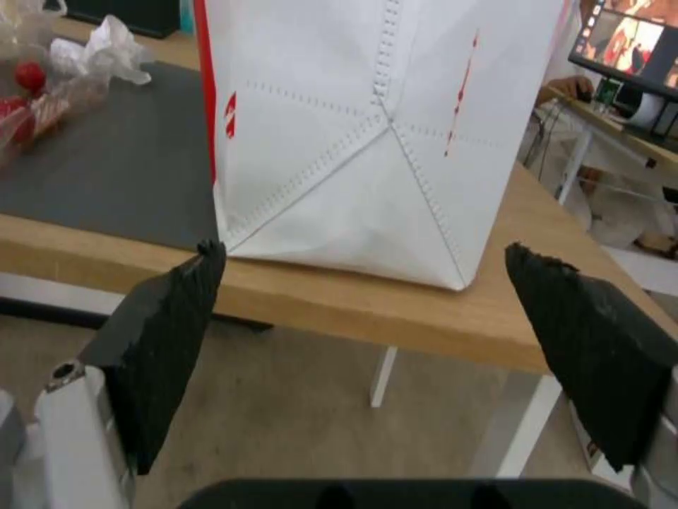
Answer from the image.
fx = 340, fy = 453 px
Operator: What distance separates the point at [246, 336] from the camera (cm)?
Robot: 117.5 cm or so.
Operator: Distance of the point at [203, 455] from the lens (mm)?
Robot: It's 866 mm away.
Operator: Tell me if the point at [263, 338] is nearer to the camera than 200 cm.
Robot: Yes.
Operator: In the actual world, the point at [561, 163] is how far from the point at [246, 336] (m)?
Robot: Roughly 1.382 m in a straight line.
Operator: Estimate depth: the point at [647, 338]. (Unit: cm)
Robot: Approximately 7.8 cm.
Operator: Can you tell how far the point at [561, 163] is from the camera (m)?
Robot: Depth: 1.451 m.
